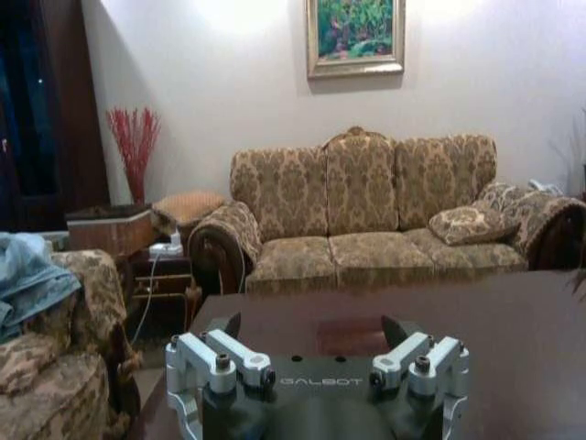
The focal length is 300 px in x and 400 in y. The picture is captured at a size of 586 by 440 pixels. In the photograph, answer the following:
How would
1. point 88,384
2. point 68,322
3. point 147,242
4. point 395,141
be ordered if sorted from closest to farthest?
point 88,384
point 68,322
point 147,242
point 395,141

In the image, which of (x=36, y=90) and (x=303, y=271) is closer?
(x=303, y=271)

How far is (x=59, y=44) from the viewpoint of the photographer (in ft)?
7.165

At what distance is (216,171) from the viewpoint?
2.597 meters

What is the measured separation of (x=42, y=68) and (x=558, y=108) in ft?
13.159

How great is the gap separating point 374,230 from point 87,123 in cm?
239.0

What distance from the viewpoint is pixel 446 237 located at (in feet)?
6.149

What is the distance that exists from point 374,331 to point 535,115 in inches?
97.58

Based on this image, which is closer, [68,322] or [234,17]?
[68,322]

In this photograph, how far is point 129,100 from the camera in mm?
2534

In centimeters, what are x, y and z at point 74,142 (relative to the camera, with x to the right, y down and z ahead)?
(-171.3, -45.9, 229.7)

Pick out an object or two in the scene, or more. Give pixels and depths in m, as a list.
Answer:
- dark tabletop (513,347): 0.872 m

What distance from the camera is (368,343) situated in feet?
3.072

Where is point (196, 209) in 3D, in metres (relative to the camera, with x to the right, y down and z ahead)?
(-0.727, -0.068, 2.178)

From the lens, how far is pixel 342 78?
2.475 m

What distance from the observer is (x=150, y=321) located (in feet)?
6.309

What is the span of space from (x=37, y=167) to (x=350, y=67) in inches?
97.64

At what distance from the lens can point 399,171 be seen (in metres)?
2.273
